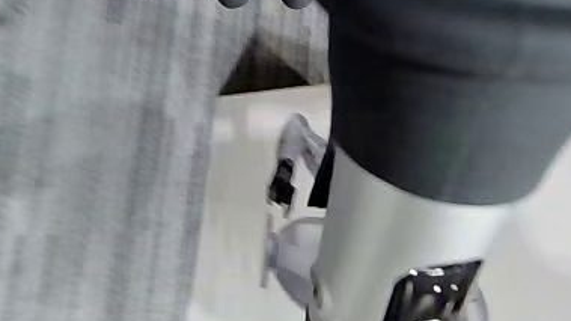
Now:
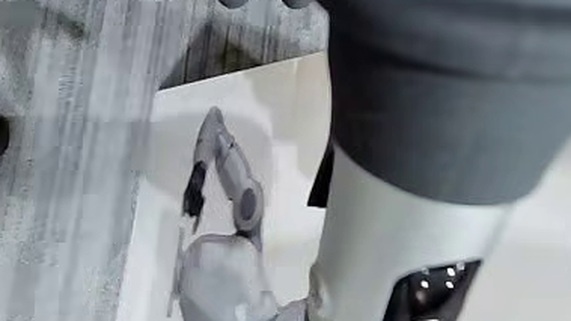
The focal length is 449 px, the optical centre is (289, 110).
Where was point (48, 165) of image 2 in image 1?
[135, 162]
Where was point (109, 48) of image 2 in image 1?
[179, 61]
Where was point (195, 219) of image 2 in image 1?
[285, 206]
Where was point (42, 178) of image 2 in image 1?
[131, 174]
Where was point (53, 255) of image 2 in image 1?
[141, 241]
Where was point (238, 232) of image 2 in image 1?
hidden
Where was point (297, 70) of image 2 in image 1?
hidden
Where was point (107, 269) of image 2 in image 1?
[183, 252]
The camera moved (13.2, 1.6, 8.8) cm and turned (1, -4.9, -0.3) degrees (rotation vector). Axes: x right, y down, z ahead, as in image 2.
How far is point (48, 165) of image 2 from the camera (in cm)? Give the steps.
Same point in image 1: (135, 162)
Lens distortion: small
Without the rotation = (135, 162) rotated by (-1, 4.9, 0.3) degrees = (176, 168)
Parallax in x = 176 - 48 = 128 px
Pixels from centre = 176 - 289 = -113 px
Depth = (focal length * move right - pixels from centre * move ahead) / parallax = (449 * 13.2 - (-113) * 8.8) / 128 = (5926.8 - (-994.4)) / 128 = 6921.2 / 128 = 54.1 cm
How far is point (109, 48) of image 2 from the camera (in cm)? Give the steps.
Same point in image 1: (179, 61)
Lens distortion: small
Without the rotation = (179, 61) rotated by (-1, 4.9, 0.3) degrees = (219, 69)
Parallax in x = 219 - 109 = 110 px
Pixels from centre = 219 - 289 = -70 px
Depth = (focal length * move right - pixels from centre * move ahead) / parallax = (449 * 13.2 - (-70) * 8.8) / 110 = (5926.8 - (-616)) / 110 = 6542.8 / 110 = 59.5 cm
